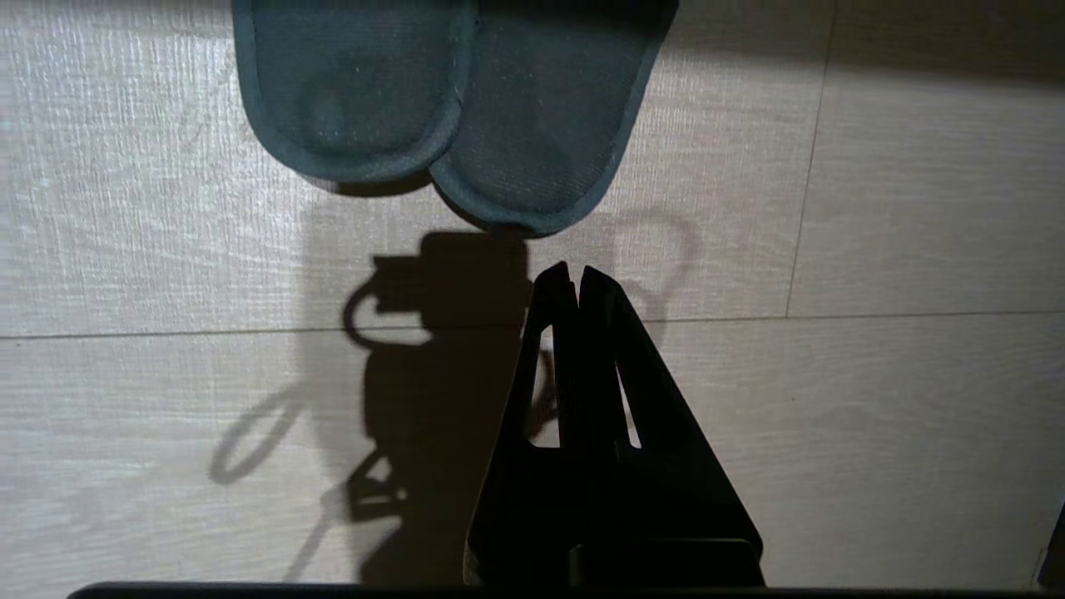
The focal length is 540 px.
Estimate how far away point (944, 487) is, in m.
0.343
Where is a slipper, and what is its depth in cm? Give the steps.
Location: (353, 67)
Edge pixels: (241, 91), (463, 91)
Apparent span = 463 - 241 = 222 px
Actual span ≈ 7.1 cm
Distance from the camera = focal length × actual span / apparent span = 540 × 7.1 / 222 = 17.3 cm
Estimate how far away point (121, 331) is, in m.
0.207
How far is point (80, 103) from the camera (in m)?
0.186
